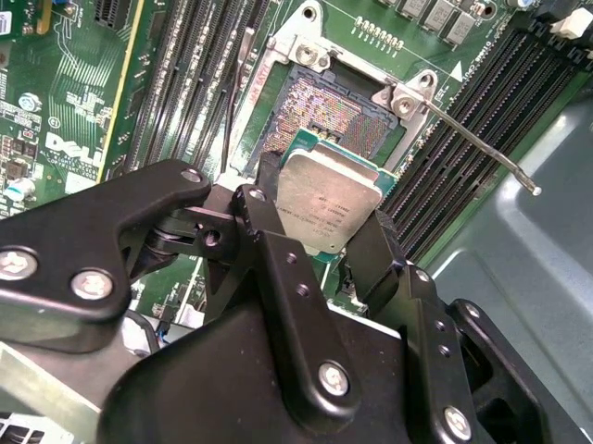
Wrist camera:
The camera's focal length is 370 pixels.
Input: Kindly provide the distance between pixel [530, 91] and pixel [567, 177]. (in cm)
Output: 4.0 centimeters
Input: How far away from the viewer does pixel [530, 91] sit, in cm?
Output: 15.5 centimeters
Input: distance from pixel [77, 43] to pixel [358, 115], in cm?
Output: 11.8 centimeters
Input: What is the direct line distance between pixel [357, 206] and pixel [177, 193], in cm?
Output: 7.1 centimeters
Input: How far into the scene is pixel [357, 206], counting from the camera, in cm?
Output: 14.1 centimeters
